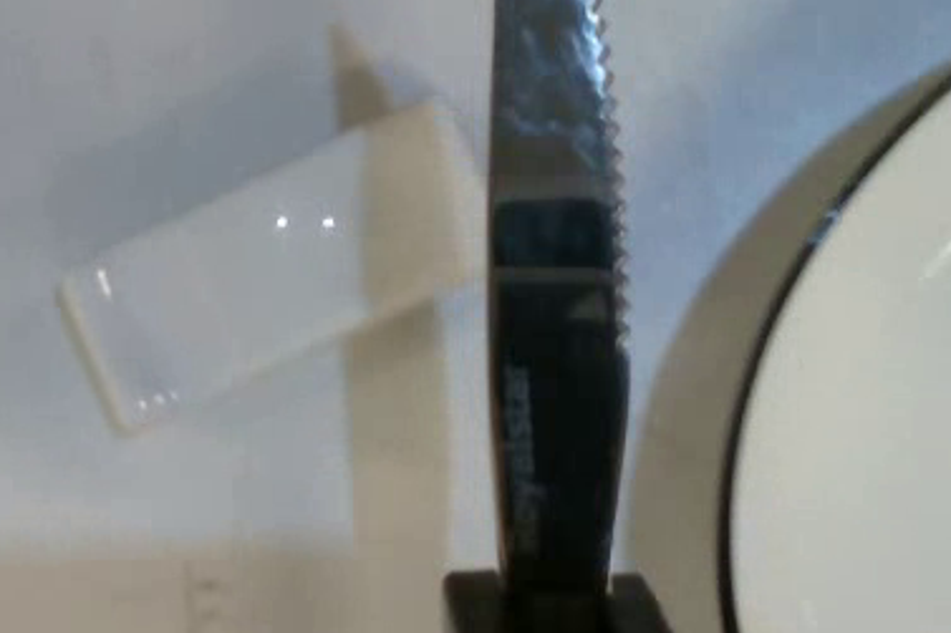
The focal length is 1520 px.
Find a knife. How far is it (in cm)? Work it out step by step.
Position in the image: (561, 371)
Opposite edges: (490, 194), (619, 194)
Size in the image = 619 - 490 = 129 px
Physical size: about 1.4 cm
Depth = focal length * physical size / size in the image = 1520 * 1.4 / 129 = 16.5 cm
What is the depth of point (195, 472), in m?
0.272
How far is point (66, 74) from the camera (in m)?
0.277
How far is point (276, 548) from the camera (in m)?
0.270
